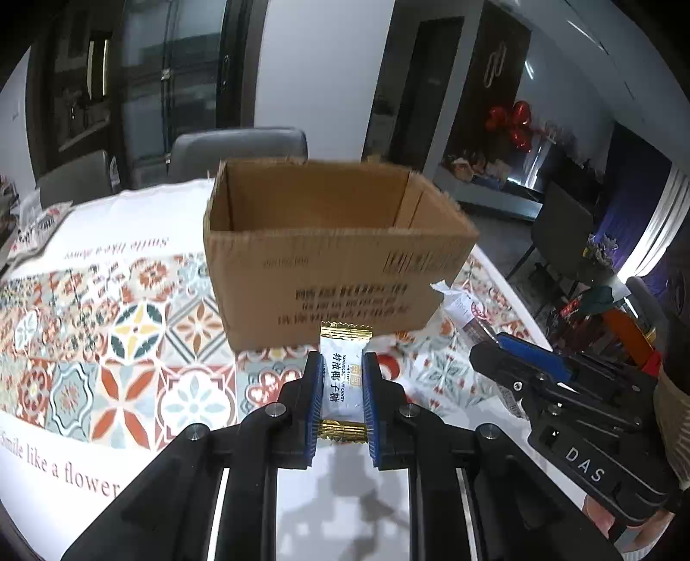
From the camera, how far is point (274,212)? I need it in mm. -> Roughly 310mm
When you look at this picture and think about how far things are from the camera, which would you say is nearer, point (212,336) or point (262,307)? -> Point (262,307)
If I drew a straight line from point (170,109) to point (212,336), how long would it be? I need it in mm. -> Roughly 1449mm
